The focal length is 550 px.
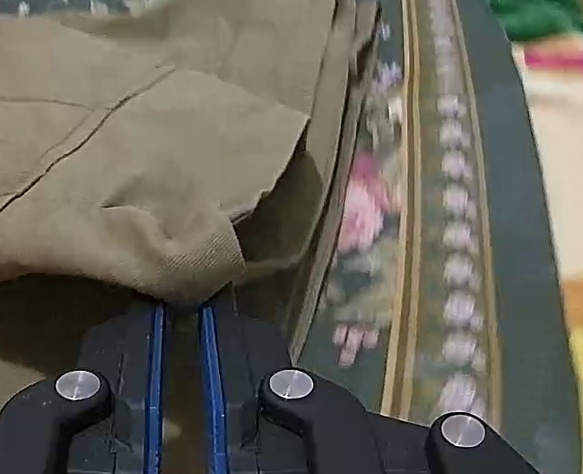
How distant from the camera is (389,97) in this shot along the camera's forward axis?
0.921 ft

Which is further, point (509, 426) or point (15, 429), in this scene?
point (509, 426)

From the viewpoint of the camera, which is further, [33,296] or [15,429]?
[33,296]

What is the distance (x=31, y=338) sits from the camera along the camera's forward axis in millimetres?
138

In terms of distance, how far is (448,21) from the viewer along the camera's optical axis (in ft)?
1.051

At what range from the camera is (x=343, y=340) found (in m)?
0.189

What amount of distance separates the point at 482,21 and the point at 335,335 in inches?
9.02

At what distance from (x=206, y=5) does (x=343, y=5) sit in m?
0.090

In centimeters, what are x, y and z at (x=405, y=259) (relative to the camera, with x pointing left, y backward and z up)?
(-4.5, -21.4, -1.0)

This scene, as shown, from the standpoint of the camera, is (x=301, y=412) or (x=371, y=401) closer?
(x=301, y=412)

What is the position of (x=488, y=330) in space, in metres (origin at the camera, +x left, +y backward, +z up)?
(-0.068, -0.181, -0.033)

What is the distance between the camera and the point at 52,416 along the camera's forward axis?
0.227ft

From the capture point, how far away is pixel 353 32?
0.304m

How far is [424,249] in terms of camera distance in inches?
8.45

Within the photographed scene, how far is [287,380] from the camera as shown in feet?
0.273

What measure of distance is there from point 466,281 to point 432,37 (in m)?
0.176

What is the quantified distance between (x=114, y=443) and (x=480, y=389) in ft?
0.415

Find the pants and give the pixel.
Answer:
[11, 139]
